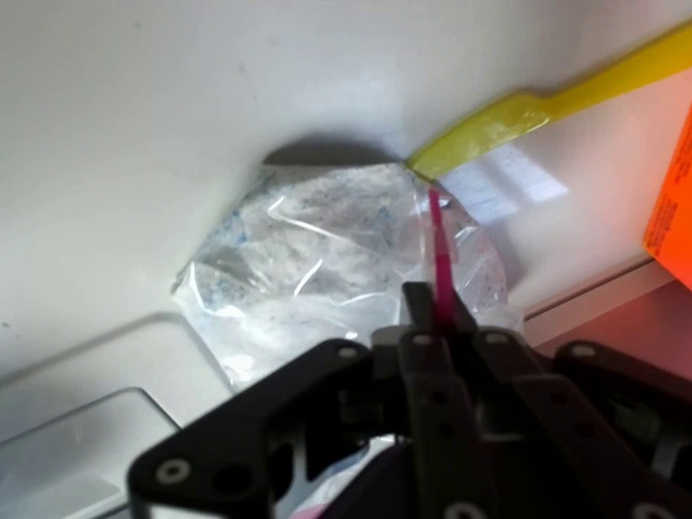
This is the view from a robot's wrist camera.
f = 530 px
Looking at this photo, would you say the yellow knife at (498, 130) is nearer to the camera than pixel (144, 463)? No.
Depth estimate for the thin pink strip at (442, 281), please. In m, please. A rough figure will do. 0.15m.
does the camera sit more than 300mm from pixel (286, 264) No.
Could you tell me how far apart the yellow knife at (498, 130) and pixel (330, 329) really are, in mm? 118mm.
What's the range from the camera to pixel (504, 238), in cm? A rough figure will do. 30cm.
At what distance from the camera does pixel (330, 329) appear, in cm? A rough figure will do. 21cm.
